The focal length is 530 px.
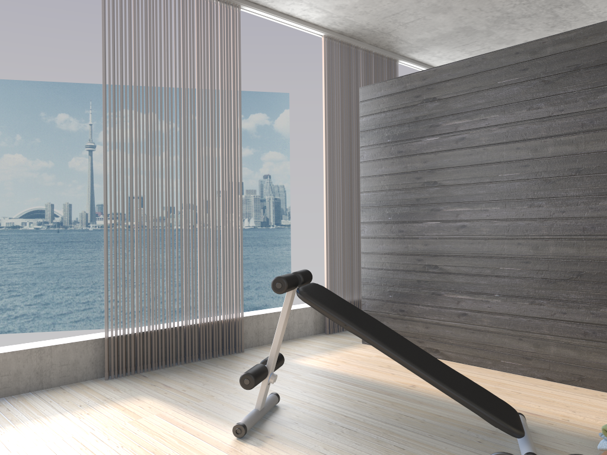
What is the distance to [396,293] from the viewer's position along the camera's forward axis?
4.13 metres

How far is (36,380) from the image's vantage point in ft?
10.4

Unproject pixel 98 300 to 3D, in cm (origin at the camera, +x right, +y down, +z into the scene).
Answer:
(-1225, 438, 3145)

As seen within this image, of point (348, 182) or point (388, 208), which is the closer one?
point (388, 208)

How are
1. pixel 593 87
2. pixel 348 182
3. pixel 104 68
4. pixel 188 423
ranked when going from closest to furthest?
1. pixel 188 423
2. pixel 593 87
3. pixel 104 68
4. pixel 348 182

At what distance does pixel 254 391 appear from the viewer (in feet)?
10.2

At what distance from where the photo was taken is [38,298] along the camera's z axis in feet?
101

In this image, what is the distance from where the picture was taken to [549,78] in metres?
3.26

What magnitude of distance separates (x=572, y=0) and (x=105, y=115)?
12.1ft

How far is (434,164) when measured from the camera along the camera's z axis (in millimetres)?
3867

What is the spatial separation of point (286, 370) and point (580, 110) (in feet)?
8.10

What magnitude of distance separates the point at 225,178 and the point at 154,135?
640 mm

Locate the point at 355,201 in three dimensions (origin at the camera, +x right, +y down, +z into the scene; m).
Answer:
(0.50, -0.25, 5.05)

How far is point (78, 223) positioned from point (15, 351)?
99.8ft

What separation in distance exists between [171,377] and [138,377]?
23 cm

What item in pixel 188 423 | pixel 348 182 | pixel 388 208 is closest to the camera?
pixel 188 423

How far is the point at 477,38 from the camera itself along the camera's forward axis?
5.01m

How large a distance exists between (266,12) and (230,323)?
2524mm

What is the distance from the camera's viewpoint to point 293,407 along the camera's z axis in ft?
9.29

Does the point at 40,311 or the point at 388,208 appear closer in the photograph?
the point at 388,208

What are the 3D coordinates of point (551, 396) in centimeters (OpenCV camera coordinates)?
(141, 96, 298)

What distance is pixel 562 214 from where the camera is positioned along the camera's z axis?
3208 mm

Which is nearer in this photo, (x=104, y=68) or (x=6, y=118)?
(x=104, y=68)
